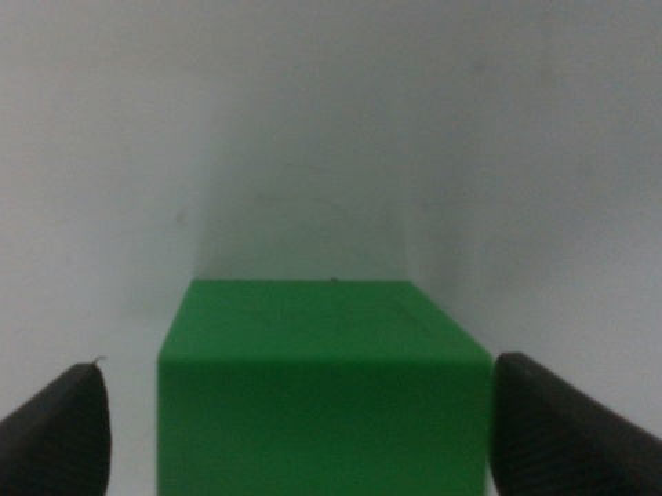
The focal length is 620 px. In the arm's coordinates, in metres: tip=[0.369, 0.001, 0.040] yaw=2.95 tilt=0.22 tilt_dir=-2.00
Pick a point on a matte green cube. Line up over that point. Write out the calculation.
Matte green cube: at (320, 386)
Going straight down, the gripper lands at: (302, 401)
Offset right in the image: about 0.001 m
Offset up in the image: about 0.011 m
Image right, in the arm's axes = (cos(yaw), sin(yaw)) = (cos(2.95), sin(2.95)) = (-0.982, 0.190)
Image up, in the arm's axes = (-sin(yaw), cos(yaw)) = (-0.190, -0.982)
Move = offset right * image right + offset up * image up = 0.001 * (-0.982, 0.190) + 0.011 * (-0.190, -0.982) = (-0.003, -0.011) m
Target = tip + move = (0.369, 0.001) + (-0.003, -0.011) = (0.366, -0.010) m
Length of the move = sqrt((-0.003)^2 + (-0.011)^2) = 0.011 m
Lined up already (within 0.02 m)? 0.011 < 0.02, so yes
